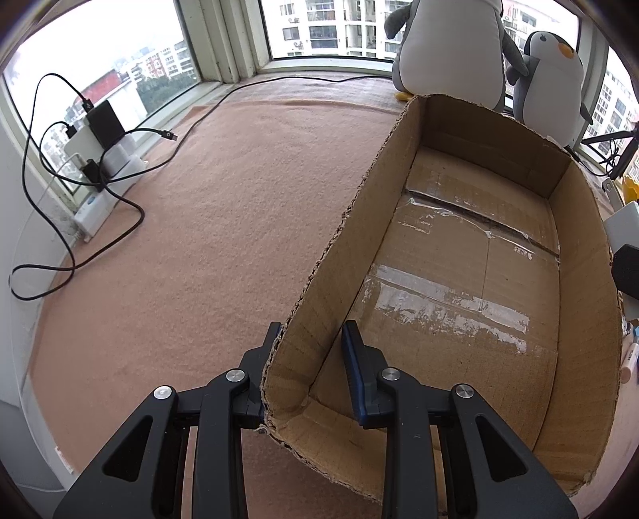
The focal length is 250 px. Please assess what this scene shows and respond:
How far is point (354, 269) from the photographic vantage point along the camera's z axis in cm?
12.2

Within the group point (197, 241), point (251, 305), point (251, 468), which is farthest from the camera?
point (197, 241)

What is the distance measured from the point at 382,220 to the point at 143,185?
0.281 metres

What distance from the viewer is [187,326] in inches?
5.76

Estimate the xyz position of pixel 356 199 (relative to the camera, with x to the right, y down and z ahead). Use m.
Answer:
(0.018, -0.028, 0.101)

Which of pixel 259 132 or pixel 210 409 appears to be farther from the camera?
pixel 259 132

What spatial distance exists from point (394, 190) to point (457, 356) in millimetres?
115

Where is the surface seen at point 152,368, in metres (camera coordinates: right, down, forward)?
(-0.112, 0.071, 0.132)

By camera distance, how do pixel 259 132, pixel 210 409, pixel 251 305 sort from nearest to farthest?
1. pixel 210 409
2. pixel 251 305
3. pixel 259 132

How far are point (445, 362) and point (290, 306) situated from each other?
98mm

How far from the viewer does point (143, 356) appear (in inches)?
5.37

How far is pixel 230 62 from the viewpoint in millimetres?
362

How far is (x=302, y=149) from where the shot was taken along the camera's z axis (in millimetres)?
228

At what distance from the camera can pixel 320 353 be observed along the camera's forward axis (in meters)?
0.112

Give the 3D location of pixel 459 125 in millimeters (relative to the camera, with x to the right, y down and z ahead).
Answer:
(137, -132, 174)

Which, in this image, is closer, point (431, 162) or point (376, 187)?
point (376, 187)

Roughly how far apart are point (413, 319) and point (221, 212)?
168mm

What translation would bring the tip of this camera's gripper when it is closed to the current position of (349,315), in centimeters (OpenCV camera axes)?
(2.0, -0.7, 0.6)

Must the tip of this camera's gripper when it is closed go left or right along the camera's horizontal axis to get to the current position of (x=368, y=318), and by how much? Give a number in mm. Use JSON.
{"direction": "right", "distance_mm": 31}

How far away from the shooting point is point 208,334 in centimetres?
14.2

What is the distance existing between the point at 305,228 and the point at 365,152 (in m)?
0.108

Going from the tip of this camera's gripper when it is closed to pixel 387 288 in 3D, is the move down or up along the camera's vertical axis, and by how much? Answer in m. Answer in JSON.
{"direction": "up", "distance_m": 0.021}

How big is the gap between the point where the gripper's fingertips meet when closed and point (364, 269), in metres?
0.045

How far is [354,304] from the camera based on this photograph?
0.140 metres

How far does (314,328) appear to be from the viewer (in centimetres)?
9.6

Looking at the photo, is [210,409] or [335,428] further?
[335,428]

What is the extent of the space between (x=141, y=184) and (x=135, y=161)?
1.60 inches
